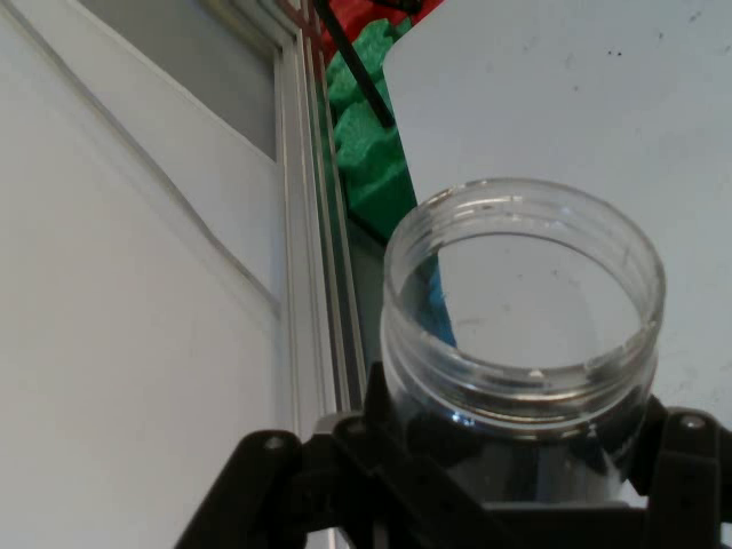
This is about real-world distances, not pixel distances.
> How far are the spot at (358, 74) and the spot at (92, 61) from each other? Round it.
28 centimetres
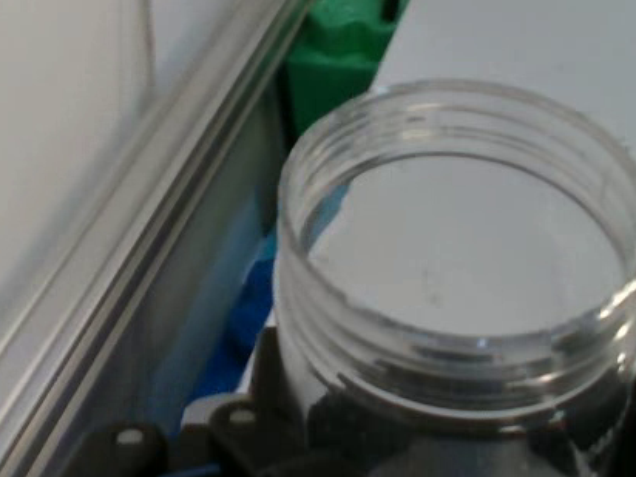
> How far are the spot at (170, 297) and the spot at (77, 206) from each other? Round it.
25 centimetres
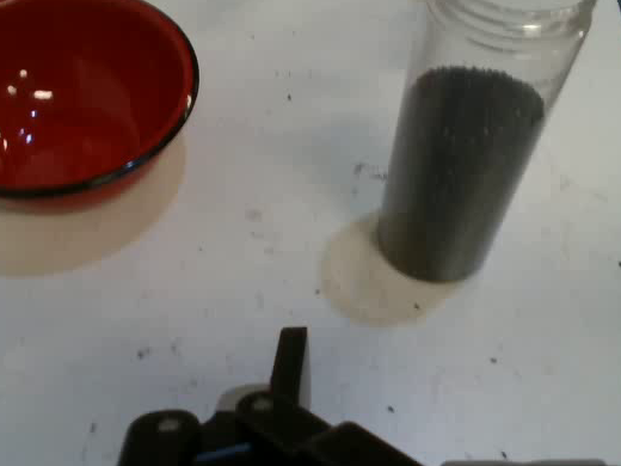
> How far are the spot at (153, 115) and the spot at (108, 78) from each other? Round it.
5 centimetres
